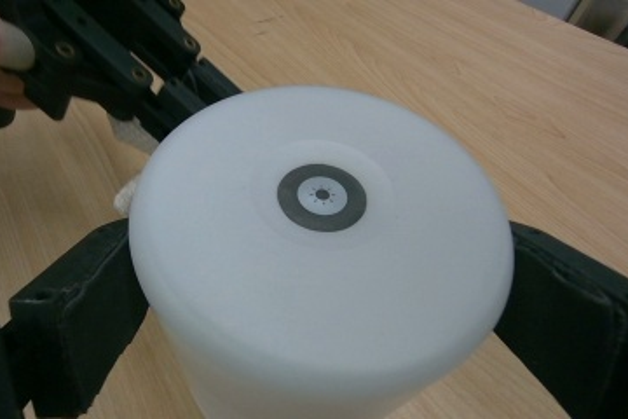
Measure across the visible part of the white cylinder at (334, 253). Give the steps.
Real size: about 7.2 cm
Endpoints: (131, 253), (511, 253)
Apparent size = 511 - 131 = 380 px
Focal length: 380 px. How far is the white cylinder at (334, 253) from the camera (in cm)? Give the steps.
Depth = focal length * real size / apparent size = 380 * 7.2 / 380 = 7.2 cm
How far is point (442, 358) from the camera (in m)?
0.06
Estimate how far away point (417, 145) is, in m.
0.09
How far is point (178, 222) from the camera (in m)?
0.07
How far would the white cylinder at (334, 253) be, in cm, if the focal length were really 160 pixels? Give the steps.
Depth = focal length * real size / apparent size = 160 * 7.2 / 380 = 3.0 cm
